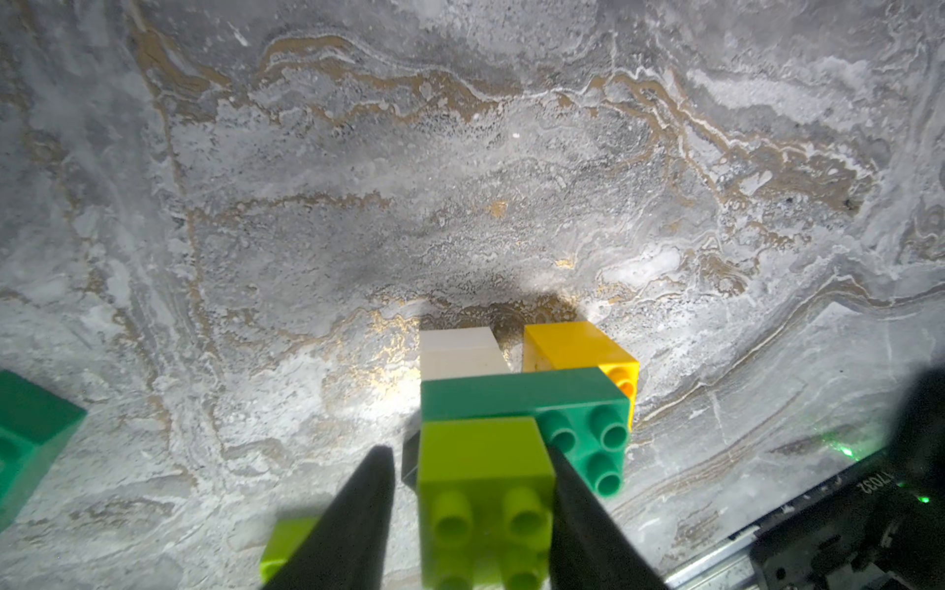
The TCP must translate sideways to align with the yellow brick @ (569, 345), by 4 centimeters right.
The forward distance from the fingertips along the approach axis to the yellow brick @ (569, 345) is 4 centimeters.
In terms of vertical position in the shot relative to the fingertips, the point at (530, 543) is further down.
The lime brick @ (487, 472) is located 3 centimeters from the end effector's fingertips.
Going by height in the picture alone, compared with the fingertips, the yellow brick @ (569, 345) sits higher.
